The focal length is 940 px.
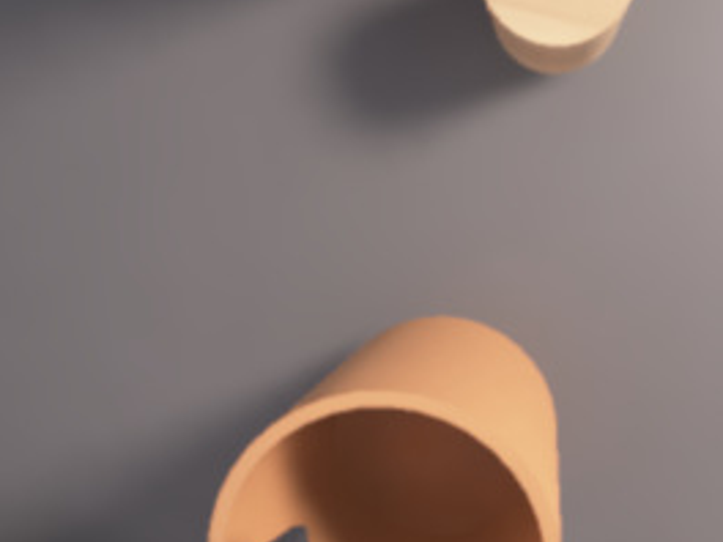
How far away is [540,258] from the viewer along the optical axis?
0.902 feet

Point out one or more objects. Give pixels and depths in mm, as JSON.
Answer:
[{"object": "mug", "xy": [409, 515], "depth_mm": 285}]

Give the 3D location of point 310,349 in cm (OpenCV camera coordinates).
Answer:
(-1.5, 2.4, 29.1)

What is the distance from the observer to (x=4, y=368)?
310 millimetres

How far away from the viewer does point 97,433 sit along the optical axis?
0.306 m

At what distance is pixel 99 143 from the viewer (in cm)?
29.7

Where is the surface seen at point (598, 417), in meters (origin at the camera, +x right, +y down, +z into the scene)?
(0.071, 0.044, 0.276)

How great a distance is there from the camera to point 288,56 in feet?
0.931

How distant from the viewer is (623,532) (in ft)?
0.909

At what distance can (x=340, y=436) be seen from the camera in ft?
0.942

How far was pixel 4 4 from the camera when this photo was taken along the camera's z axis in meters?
0.299
